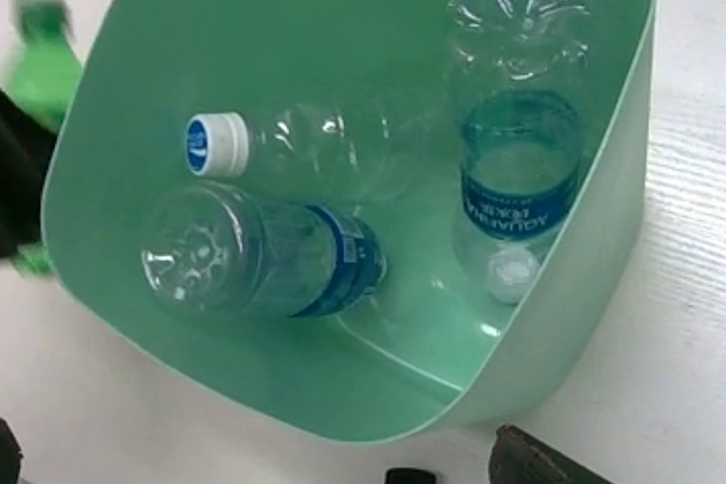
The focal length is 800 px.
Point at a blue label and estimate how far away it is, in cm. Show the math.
Pixel: (358, 255)
Endpoints: (338, 309), (350, 218)
Span in the image = √((350 − 338)² + (309 − 218)²) = 92 px
Physical span ≈ 5.2 cm
Distance from the camera = focal length × physical span / span in the image = 800 × 5.2 / 92 = 45.2 cm
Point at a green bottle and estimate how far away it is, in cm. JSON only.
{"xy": [47, 70], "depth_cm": 42.0}
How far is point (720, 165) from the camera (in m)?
0.453
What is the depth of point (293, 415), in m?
0.289
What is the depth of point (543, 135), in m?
0.363
